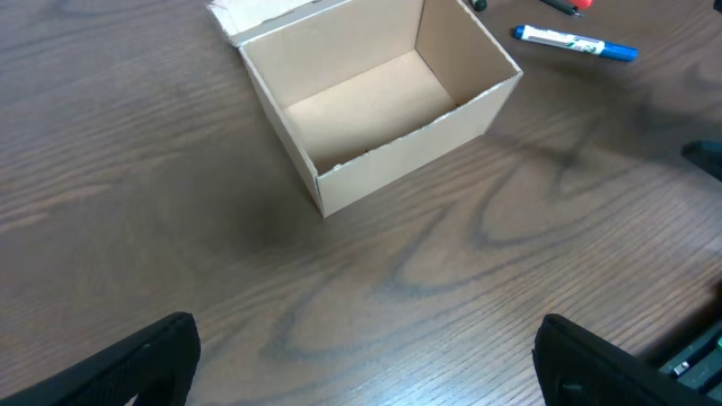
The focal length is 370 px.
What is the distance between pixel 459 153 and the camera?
0.38 metres

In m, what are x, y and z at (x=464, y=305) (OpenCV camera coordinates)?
(0.090, 0.091, 0.329)

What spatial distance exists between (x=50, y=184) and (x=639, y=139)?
1.993ft

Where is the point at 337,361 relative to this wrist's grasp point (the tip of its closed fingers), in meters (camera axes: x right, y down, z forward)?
(-0.021, 0.101, 0.216)

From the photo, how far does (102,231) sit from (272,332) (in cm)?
19.0

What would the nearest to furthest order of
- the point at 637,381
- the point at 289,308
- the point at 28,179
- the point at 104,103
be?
the point at 637,381 < the point at 289,308 < the point at 28,179 < the point at 104,103

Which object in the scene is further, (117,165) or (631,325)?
(117,165)

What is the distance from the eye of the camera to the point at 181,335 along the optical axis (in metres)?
0.09

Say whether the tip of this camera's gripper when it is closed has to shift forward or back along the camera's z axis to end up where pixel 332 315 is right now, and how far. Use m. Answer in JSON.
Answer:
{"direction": "forward", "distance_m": 0.228}

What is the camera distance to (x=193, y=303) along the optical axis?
0.32 metres

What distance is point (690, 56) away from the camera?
1.404 feet

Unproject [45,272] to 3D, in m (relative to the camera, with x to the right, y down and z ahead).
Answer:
(-0.289, 0.062, 0.329)

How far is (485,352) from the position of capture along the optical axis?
1.036ft

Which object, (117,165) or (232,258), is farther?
(117,165)

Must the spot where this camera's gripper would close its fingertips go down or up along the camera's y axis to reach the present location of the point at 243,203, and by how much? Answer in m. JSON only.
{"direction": "up", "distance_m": 0.034}

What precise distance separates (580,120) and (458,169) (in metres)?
0.15

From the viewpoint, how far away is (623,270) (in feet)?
1.12

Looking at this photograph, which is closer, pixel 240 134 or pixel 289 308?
pixel 289 308

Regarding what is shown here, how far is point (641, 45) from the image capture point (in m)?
0.43

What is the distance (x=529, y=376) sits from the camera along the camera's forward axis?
0.31 meters

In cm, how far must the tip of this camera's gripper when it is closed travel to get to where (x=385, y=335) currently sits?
23.9

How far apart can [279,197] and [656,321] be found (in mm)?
366

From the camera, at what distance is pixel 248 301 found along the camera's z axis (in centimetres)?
32.5

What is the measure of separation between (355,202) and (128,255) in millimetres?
217

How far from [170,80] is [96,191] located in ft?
0.46

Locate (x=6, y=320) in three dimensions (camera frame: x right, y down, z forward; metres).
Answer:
(-0.310, 0.101, 0.315)

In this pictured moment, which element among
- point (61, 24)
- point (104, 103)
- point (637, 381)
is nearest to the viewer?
point (637, 381)
